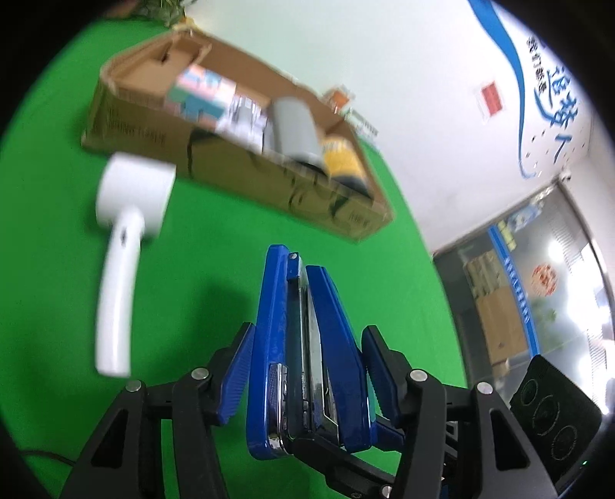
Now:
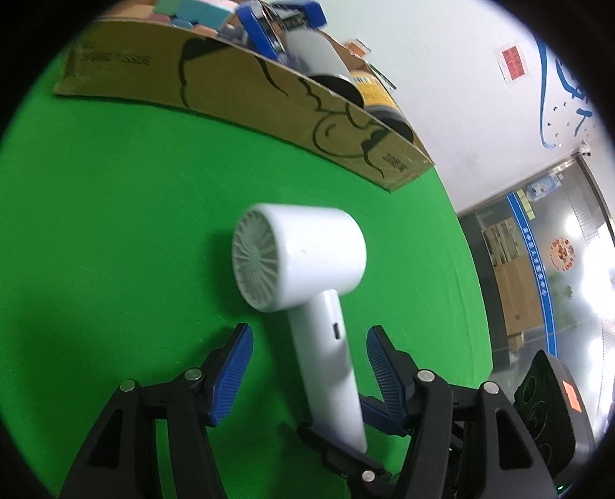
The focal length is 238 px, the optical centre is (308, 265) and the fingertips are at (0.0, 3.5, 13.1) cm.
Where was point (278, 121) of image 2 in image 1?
[261, 193]
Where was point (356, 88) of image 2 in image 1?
[324, 163]
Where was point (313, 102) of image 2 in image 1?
[288, 181]
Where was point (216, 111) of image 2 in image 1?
[215, 180]
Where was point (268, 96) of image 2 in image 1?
[253, 176]
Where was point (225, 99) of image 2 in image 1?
[221, 175]
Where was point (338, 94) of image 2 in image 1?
[309, 169]
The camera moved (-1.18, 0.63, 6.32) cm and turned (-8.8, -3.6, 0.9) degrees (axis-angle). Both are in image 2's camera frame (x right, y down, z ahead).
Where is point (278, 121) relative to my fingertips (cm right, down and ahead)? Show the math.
Match in image 1: (261, 193)
Lens distortion: too large to triangulate
Depth by eye: about 18.2 cm
Right of the camera: about -2.7 cm
Down from the camera: about -12.8 cm
From the fingertips = (right, down, depth) - fingertips = (-2.7, -12.8, 18.2) - (0.0, 3.5, 13.1) = (-2.7, -16.3, 5.1) cm
Is that point where the fingertips would close? no
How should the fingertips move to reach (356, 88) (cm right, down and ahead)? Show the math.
Match in image 1: (324, 163)
Lens distortion: too large to triangulate
Depth by eye: about 15.8 cm
Right of the camera: about 4.1 cm
Down from the camera: about -15.1 cm
From the fingertips = (right, down, depth) - fingertips = (4.1, -15.1, 15.8) - (0.0, 3.5, 13.1) = (4.1, -18.6, 2.7) cm
Is that point where the fingertips would close? no
